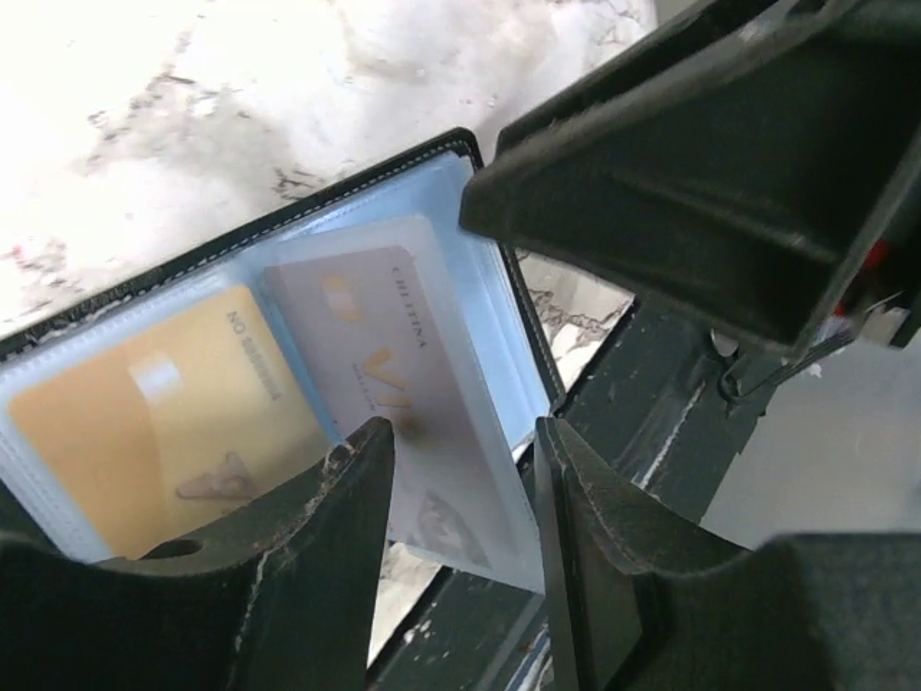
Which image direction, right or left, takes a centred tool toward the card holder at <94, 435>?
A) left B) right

A

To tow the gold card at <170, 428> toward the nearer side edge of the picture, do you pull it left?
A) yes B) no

A

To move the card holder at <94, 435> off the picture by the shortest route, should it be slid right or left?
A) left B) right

A

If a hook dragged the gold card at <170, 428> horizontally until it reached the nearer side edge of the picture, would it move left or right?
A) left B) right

A

